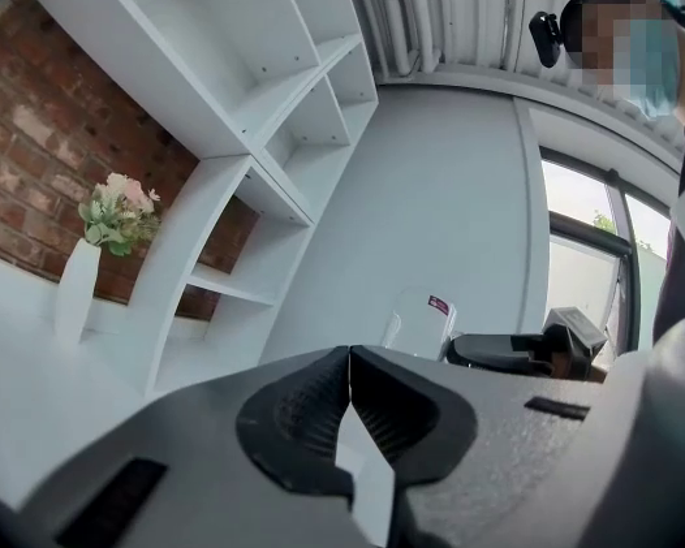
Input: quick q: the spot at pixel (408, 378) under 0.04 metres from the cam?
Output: no
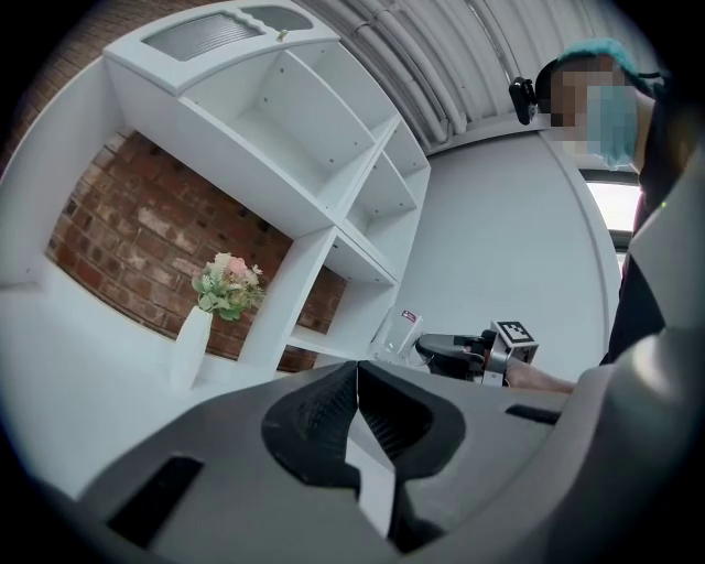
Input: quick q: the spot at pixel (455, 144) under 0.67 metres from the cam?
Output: no
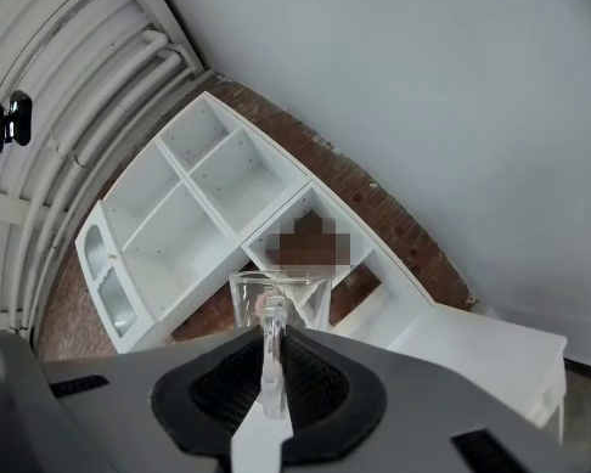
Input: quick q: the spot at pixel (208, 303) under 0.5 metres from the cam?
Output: no
